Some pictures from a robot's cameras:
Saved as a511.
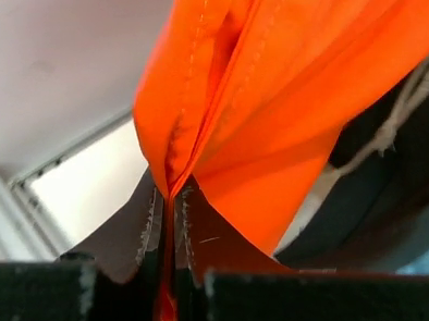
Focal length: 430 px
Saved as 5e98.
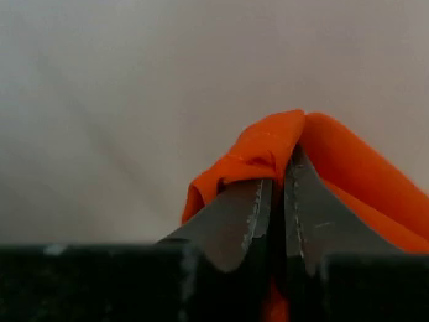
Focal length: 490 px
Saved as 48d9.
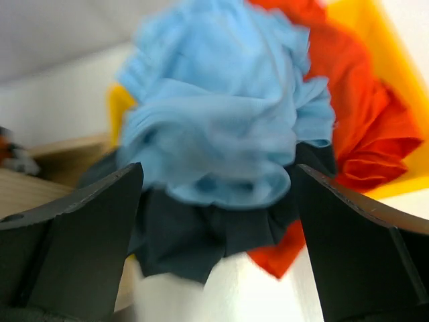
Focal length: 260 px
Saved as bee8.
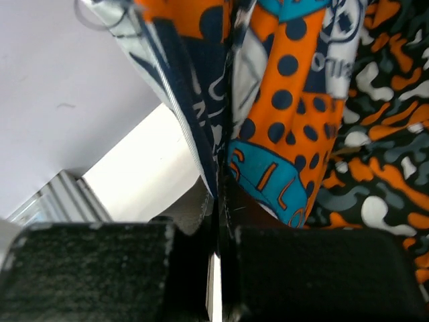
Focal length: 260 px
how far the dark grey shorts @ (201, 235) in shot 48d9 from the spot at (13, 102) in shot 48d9 approx. 51.3 centimeters
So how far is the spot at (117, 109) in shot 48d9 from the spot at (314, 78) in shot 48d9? approx. 26.8 centimeters
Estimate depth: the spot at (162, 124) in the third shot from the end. approx. 46.3 centimeters
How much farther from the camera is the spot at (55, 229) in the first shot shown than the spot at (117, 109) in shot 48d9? 16.7 centimeters
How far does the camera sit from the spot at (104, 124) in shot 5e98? approx. 46.9 centimeters
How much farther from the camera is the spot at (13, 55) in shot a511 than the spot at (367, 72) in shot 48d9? 17.2 centimeters
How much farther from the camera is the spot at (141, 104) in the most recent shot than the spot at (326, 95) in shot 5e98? 21.1 centimeters
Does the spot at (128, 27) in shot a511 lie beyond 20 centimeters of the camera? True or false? true
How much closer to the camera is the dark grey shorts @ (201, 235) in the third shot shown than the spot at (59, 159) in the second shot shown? 28.2 centimeters
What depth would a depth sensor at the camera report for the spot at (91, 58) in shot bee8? approx. 51.8 centimeters
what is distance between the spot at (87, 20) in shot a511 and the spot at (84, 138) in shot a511 approx. 19.7 centimeters
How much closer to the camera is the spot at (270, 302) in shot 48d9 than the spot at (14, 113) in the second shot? 14.1 centimeters
